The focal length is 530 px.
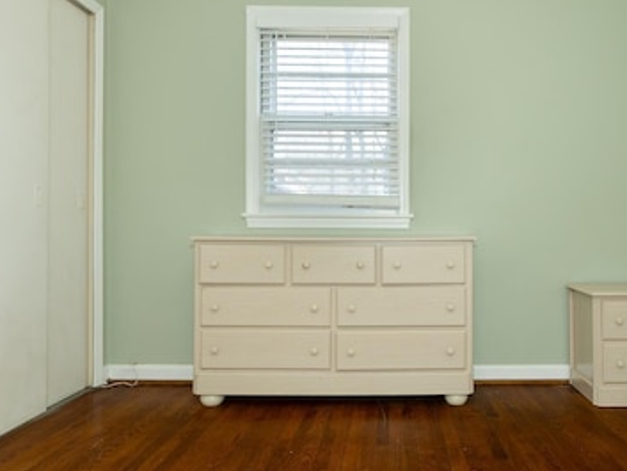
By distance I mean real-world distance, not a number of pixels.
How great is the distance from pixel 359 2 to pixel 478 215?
4.77ft

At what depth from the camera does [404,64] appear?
10.2 feet

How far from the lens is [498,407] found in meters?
2.65

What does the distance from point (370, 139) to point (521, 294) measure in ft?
4.28

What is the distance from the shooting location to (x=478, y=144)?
3.06 metres

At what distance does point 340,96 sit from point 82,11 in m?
1.51

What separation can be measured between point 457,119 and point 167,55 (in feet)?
5.78

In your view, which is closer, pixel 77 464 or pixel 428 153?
pixel 77 464

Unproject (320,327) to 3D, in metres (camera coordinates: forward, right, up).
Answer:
(2.78, 0.05, -0.48)

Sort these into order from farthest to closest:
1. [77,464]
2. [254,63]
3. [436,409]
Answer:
[254,63], [436,409], [77,464]

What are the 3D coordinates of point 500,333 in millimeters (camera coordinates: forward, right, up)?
(3054, 1130, -589)

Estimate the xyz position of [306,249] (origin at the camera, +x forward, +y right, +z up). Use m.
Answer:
(2.78, -0.02, -0.07)

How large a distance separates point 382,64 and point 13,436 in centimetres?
265

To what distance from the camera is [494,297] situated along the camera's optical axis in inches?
120

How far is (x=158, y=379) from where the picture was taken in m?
3.34

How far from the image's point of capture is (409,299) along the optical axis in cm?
271

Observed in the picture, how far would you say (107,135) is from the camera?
3378 mm

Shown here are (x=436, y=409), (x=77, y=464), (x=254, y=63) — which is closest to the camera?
(x=77, y=464)

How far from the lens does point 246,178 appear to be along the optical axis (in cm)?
324

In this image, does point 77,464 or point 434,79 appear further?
point 434,79

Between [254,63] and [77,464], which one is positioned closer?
[77,464]

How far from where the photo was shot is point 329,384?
2.76m

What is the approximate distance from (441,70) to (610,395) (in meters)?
2.05
